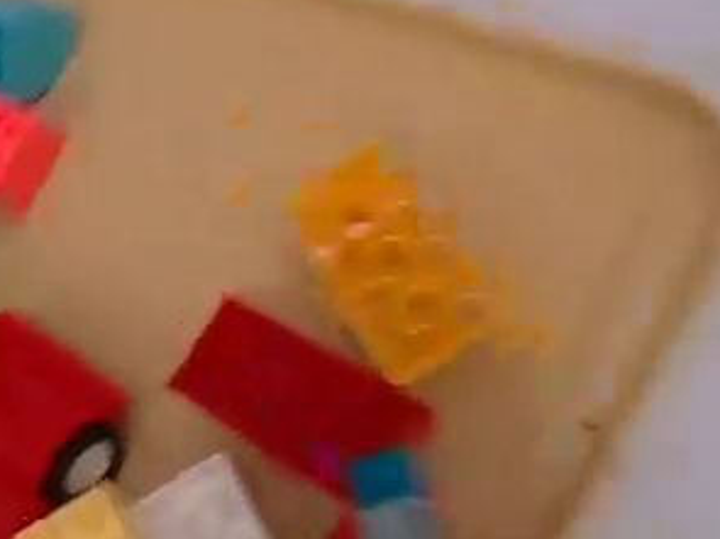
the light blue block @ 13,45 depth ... 32 cm
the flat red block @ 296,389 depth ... 25 cm
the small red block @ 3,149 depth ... 31 cm
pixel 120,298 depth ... 30 cm
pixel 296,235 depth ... 29 cm
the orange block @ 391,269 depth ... 25 cm
